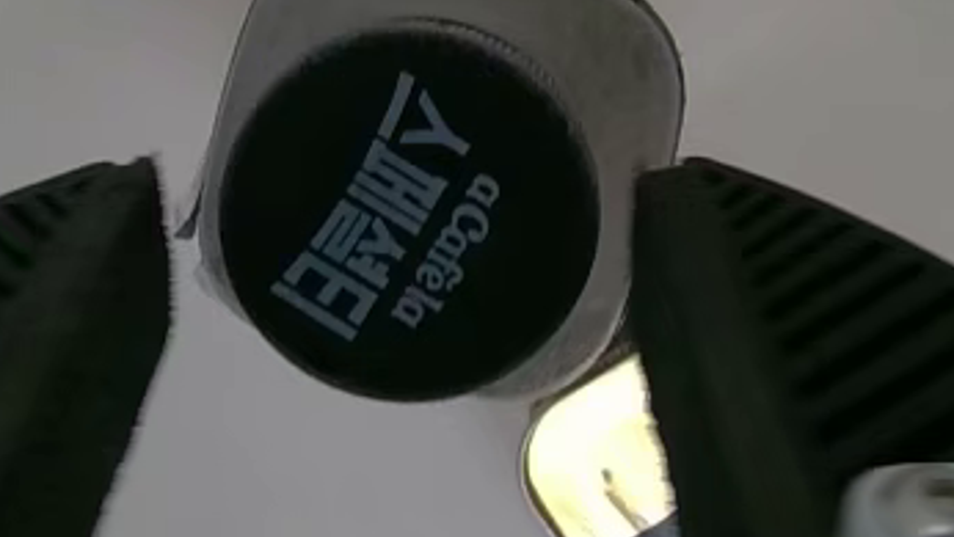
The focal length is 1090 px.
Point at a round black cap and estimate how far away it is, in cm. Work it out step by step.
Position in the image: (406, 191)
Endpoints: (266, 333), (550, 97)
Span in pixels = √((550 - 266)² + (333 - 97)²) = 369 px
Actual span ≈ 3.8 cm
Depth = focal length · actual span / span in pixels = 1090 · 3.8 / 369 = 11.2 cm
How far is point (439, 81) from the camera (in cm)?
10.8
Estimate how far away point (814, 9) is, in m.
0.27
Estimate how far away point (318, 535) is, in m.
0.28
